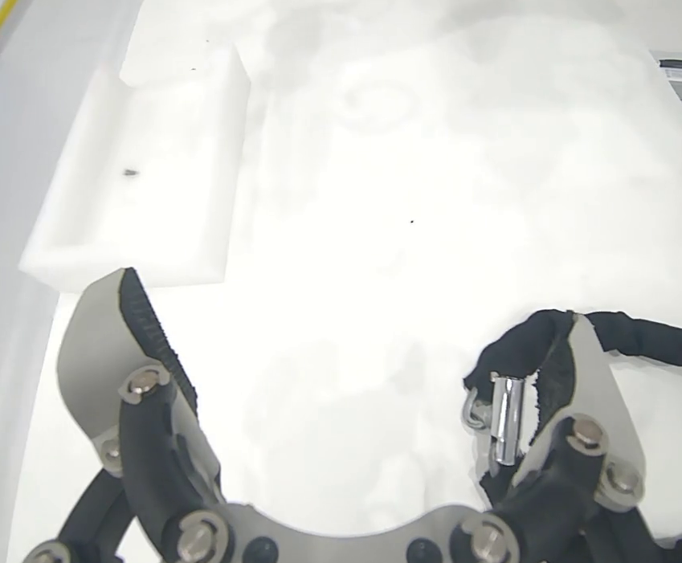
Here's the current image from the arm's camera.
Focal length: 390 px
Input: How far does the point at (334, 98) lie from the point of view of this shot (inches)? Roughly is fine. Return JSON.
Output: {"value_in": 16}
Input: Estimate how far the point at (52, 120) lies from the chrome lock cylinder seen at (506, 418) in the physical scene. (in inches) Roughly is fine. Return JSON.
Output: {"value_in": 76}
Input: I want to know how far the point at (100, 201) is from the point at (334, 98). (in inches) Roughly is fine. Return JSON.
Output: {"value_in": 10}
Input: How much distance lies between the point at (598, 458) and the white foam tray seen at (136, 193), point to point (inches)? Roughly is fine. Return JSON.
Output: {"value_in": 16}
Input: Check which of the chrome lock cylinder seen at (506, 418) and the white foam tray seen at (136, 193) is farther from the camera. Return JSON.
Output: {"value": "white foam tray"}
Input: Next: depth of the point at (100, 201) minus depth of the point at (243, 393). (in inches) Roughly is fine. Return JSON.
Output: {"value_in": 3}
